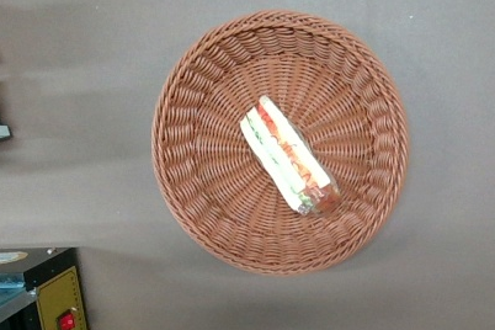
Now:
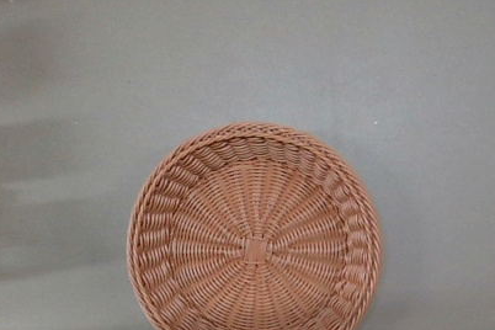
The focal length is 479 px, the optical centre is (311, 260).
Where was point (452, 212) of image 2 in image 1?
[484, 118]
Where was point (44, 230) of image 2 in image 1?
[69, 123]
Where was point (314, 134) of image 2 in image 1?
[346, 26]
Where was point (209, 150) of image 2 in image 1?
[236, 41]
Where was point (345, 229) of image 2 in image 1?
[372, 132]
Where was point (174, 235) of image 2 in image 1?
[198, 132]
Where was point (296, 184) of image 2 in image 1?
[324, 81]
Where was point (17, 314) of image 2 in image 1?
[46, 206]
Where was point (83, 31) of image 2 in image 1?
out of view
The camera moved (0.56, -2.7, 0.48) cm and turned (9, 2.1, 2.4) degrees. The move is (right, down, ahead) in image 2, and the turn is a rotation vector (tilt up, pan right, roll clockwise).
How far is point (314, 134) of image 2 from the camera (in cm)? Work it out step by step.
Same point in image 1: (346, 26)
Lens distortion: small
Corrected for the turn = (346, 26) rotated by (-9, -2.1, -2.4) degrees = (319, 113)
Disparity in y = 113 - 134 = -21 px
Pixels from centre = 113 - 260 = -147 px
Depth = (focal length * move down - pixels from centre * move ahead) / disparity = (479 * (-2.7) - (-147) * 0.48) / (-21) = (-1293.3 - (-70.56)) / (-21) = -1222.74 / (-21) = 58.2 cm
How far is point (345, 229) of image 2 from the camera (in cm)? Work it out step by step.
Same point in image 1: (372, 132)
Lens distortion: small
Corrected for the turn = (372, 132) rotated by (-9, -2.1, -2.4) degrees = (349, 208)
Disparity in y = 208 - 229 = -21 px
Pixels from centre = 208 - 260 = -52 px
Depth = (focal length * move down - pixels from centre * move ahead) / disparity = (479 * (-2.7) - (-52) * 0.48) / (-21) = (-1293.3 - (-24.96)) / (-21) = -1268.34 / (-21) = 60.4 cm
